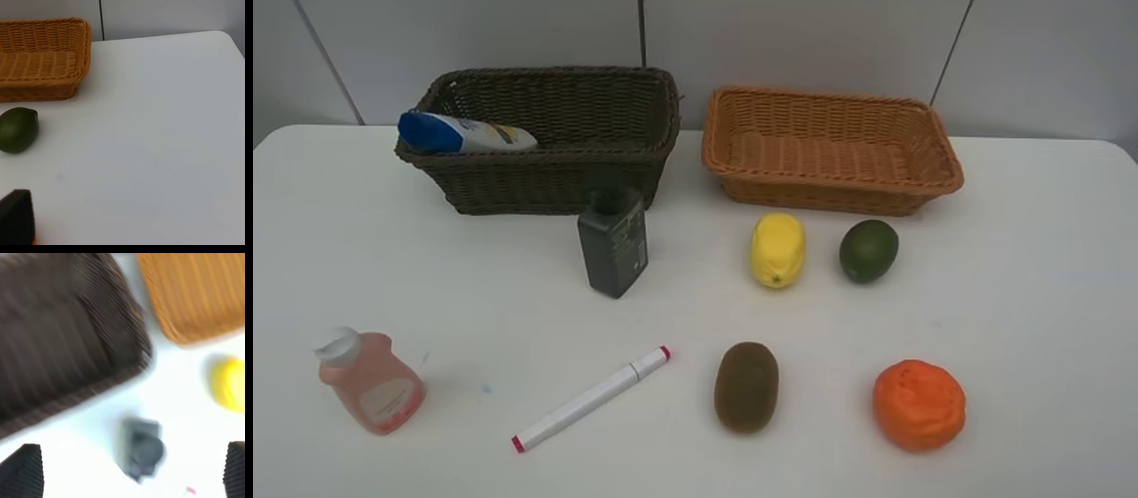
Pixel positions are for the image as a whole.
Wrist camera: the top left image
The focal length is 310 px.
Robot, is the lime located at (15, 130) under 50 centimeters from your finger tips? yes
